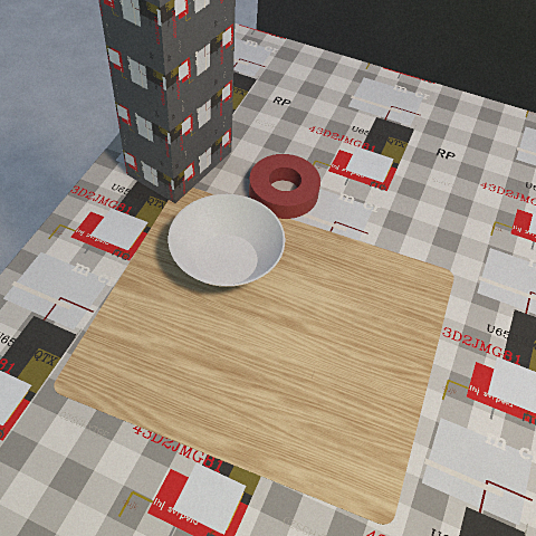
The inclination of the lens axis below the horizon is 54°.
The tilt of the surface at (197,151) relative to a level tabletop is 90°.
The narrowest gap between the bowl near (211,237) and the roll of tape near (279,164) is 1.1 inches.
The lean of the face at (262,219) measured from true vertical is 33°.
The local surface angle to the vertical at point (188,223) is 34°.
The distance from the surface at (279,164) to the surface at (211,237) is 4.2 inches.
